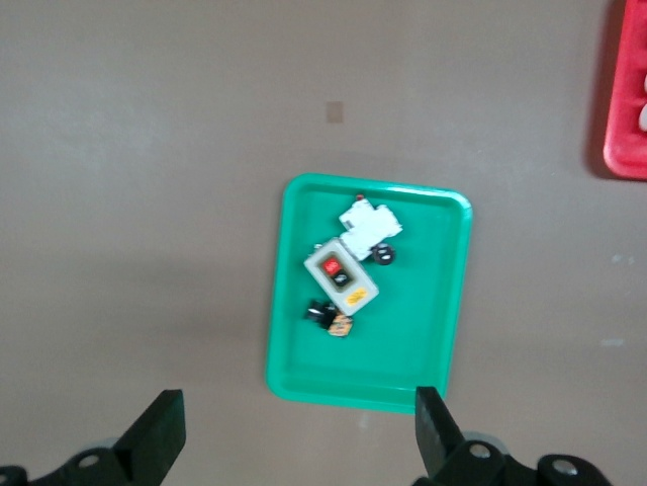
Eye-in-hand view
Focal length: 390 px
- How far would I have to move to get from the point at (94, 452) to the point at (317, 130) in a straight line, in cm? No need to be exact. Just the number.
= 51
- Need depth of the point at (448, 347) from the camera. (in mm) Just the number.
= 562
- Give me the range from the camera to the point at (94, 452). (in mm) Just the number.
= 105
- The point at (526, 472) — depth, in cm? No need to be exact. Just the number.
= 10
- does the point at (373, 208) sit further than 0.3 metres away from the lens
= yep
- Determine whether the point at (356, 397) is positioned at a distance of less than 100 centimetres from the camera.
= yep
